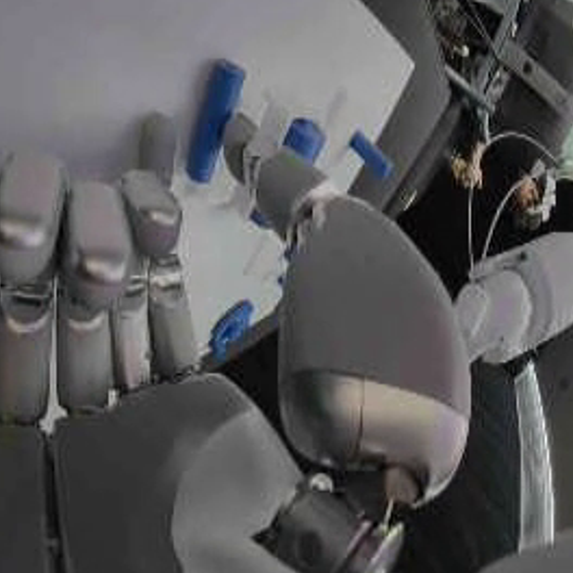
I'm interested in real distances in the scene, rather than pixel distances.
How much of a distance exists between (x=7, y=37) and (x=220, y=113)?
9.2 centimetres

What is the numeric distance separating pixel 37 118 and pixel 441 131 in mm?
1534

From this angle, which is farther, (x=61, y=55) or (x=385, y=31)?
(x=385, y=31)

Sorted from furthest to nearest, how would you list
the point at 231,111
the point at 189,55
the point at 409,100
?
the point at 409,100 → the point at 231,111 → the point at 189,55

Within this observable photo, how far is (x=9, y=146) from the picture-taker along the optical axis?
0.064m

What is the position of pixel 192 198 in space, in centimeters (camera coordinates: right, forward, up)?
(-5.5, 16.2, 4.1)

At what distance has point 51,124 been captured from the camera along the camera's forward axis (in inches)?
2.86

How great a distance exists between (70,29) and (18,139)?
1.52 inches

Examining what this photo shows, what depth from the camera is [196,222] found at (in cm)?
18.1

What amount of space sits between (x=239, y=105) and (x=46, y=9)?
103 millimetres

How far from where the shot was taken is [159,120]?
0.103 meters

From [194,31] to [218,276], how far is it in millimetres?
189

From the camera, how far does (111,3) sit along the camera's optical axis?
0.062 m

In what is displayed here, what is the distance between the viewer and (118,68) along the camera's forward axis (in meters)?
0.080

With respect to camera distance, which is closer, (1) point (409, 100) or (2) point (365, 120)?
(2) point (365, 120)

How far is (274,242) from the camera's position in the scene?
297mm

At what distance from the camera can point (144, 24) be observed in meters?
0.076

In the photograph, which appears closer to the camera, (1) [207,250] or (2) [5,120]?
(2) [5,120]

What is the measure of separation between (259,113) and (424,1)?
0.771 feet

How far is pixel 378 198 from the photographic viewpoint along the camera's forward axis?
1.944 feet

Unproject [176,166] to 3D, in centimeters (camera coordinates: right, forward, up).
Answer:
(-5.5, 13.6, 4.9)

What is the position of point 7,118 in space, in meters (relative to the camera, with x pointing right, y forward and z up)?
(-0.091, 0.058, 0.042)

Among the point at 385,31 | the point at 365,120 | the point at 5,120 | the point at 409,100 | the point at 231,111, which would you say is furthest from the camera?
the point at 409,100
